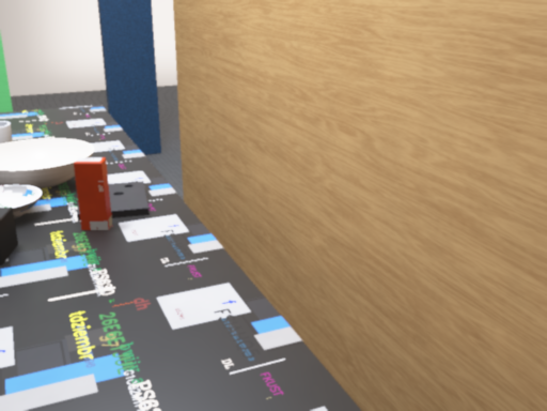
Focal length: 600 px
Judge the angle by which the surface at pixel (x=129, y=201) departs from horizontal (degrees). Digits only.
0
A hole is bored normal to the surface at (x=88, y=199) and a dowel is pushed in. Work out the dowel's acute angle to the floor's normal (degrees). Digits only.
90
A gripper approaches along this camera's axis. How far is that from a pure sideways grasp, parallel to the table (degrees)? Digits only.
21
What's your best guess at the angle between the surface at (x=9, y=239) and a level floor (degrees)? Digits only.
90
